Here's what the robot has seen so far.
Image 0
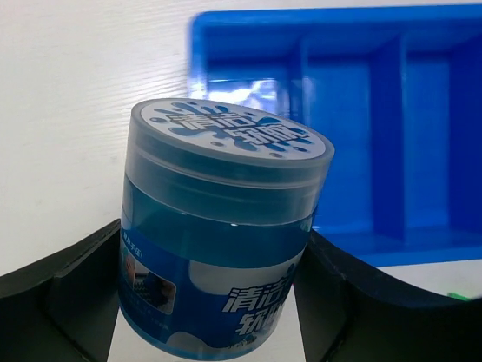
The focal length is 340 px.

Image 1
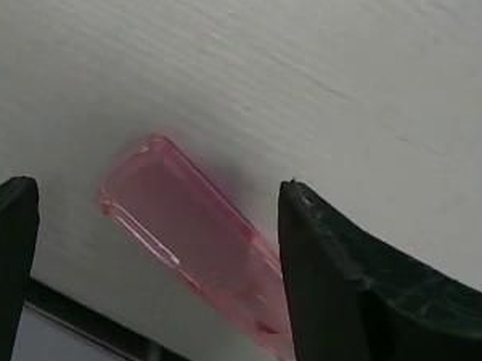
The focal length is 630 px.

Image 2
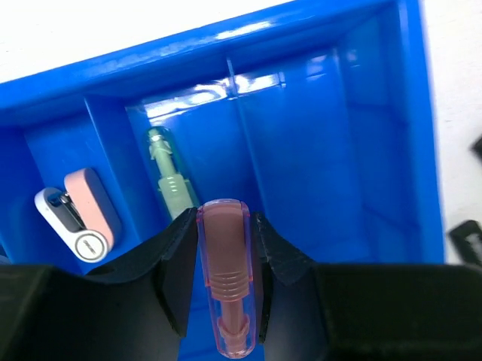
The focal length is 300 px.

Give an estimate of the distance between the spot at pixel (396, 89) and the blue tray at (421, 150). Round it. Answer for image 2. Approximately 3cm.
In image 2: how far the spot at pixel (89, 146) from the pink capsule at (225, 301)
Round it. Somewhere around 16cm.
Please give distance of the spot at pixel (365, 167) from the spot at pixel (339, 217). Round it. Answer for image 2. Approximately 5cm.
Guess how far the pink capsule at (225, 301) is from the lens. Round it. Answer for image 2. 14cm from the camera.
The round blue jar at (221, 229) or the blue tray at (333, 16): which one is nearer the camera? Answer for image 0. That's the round blue jar.
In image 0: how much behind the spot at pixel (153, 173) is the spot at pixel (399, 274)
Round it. By about 28cm.
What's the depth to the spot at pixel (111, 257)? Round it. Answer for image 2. Looks like 25cm.
